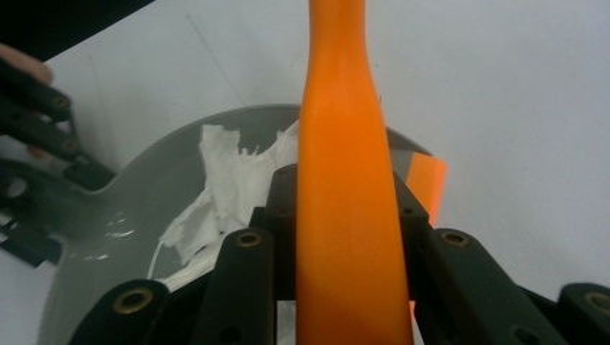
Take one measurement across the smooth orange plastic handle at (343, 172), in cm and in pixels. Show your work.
Actual size ≈ 2.4 cm
Opposite edges: (298, 172), (392, 172)
Size in pixels = 392 - 298 = 94 px
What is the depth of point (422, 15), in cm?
19.8
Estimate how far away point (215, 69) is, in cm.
22.5
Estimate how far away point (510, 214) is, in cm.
13.5
